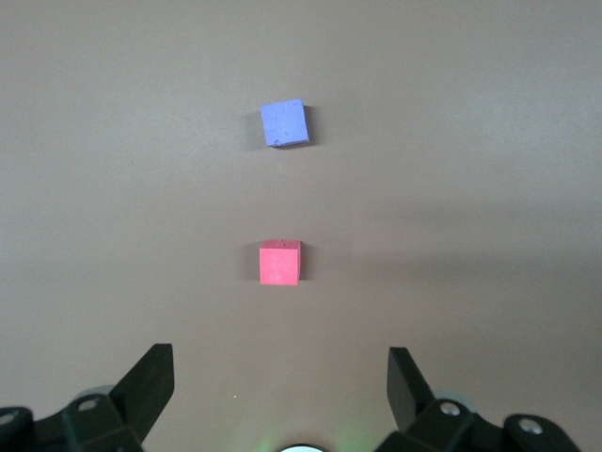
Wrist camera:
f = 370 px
**Depth estimate for the purple cube seen at 285,126, please. (in m)**
about 0.536 meters

**Depth estimate for the pinkish-red block, please. (in m)**
about 0.571 meters

**I'm curious how wide the pinkish-red block is. (in m)**
about 0.064 meters

**I'm about to grab the purple cube seen at 285,126. How wide is it (m)?**
about 0.062 meters

**Taking depth into account, what's the distance between the pinkish-red block seen at 278,254 and the purple cube seen at 285,126 (m)?**
about 0.194 meters

